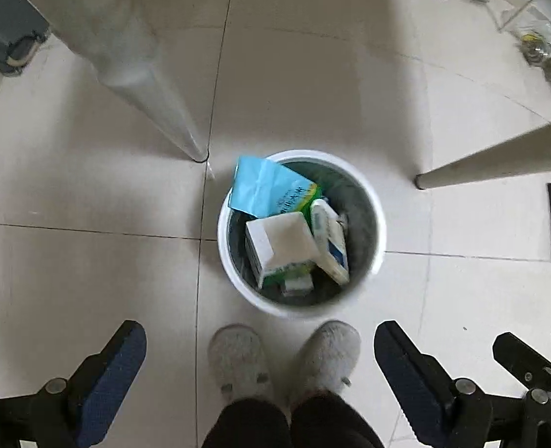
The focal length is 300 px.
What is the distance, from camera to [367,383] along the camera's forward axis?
2.310ft

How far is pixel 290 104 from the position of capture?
71.0cm

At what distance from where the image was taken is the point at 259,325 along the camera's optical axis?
2.225 ft

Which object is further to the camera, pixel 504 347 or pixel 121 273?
pixel 121 273

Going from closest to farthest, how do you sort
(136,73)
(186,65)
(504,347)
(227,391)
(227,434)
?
(504,347) < (136,73) < (227,434) < (227,391) < (186,65)

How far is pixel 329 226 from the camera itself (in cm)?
49.4

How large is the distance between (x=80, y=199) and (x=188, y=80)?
41.0 centimetres

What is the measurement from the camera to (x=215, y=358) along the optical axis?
24.73 inches

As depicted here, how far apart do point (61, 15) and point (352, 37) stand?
82.7 cm

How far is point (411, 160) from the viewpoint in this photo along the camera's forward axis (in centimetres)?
73.7

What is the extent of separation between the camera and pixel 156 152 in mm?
666

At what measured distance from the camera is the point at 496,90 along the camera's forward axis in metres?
0.80

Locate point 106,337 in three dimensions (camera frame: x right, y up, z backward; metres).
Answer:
(-0.426, -0.285, -0.633)

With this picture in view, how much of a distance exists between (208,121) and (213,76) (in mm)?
131

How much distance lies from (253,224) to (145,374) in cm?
52.7

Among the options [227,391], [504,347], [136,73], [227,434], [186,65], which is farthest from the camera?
[186,65]

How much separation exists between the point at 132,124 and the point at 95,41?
554mm

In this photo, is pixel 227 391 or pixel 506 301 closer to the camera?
pixel 227 391

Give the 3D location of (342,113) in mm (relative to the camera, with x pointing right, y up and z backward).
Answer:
(175, 283, -722)

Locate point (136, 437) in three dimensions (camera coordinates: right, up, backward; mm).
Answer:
(-391, -610, -628)

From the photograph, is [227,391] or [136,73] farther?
[227,391]

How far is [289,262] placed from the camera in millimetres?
414

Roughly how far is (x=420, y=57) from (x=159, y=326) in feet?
3.54
